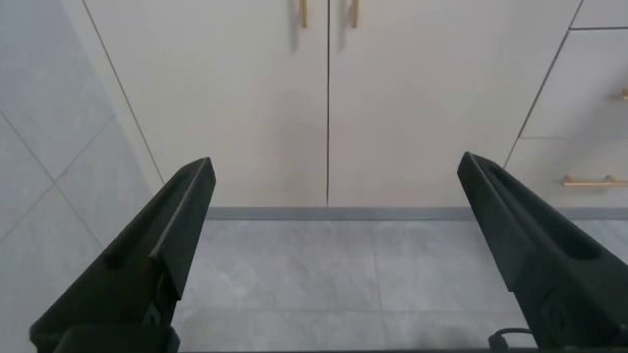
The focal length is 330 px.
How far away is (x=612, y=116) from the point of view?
0.694 meters

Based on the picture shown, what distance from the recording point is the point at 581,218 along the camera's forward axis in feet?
3.129

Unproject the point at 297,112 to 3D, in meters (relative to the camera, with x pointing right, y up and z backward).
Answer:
(-0.035, 0.134, -0.698)

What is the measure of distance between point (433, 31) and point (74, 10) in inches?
24.56

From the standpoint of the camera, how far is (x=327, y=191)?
2.817 feet

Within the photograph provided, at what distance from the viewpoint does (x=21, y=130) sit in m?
0.483

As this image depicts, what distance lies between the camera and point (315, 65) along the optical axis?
0.629 meters

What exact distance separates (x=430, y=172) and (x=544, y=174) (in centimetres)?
28.3

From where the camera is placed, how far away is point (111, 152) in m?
0.686

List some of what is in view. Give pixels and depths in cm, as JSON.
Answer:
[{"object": "cupboard doors", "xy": [328, 96], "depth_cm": 67.2}]

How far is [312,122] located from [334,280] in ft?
1.372

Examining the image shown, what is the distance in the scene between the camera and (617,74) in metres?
0.633

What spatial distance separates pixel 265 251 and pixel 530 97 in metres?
0.739

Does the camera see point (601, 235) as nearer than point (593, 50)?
No

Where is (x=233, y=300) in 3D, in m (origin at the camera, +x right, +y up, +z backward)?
(-0.204, -0.314, -0.828)

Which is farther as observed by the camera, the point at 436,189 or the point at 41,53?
the point at 436,189

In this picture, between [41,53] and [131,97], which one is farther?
[131,97]

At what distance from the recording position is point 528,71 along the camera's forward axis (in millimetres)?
627
